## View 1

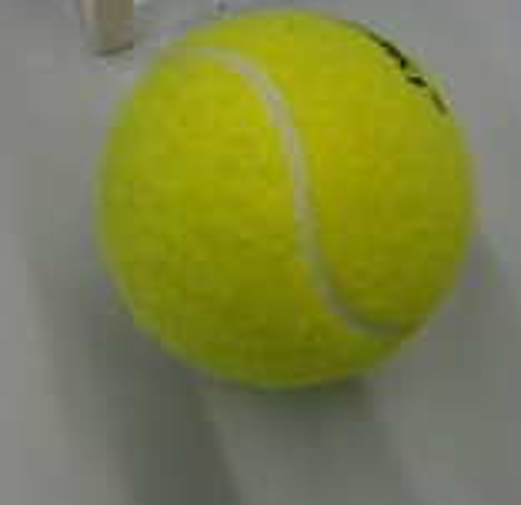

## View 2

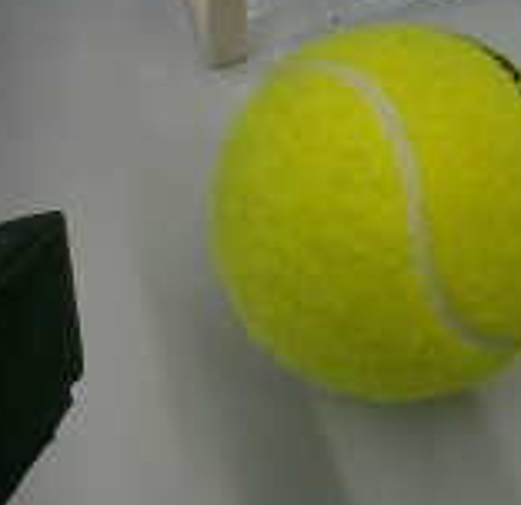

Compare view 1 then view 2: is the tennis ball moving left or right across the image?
right
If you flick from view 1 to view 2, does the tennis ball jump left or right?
right
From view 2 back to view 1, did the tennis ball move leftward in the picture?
yes
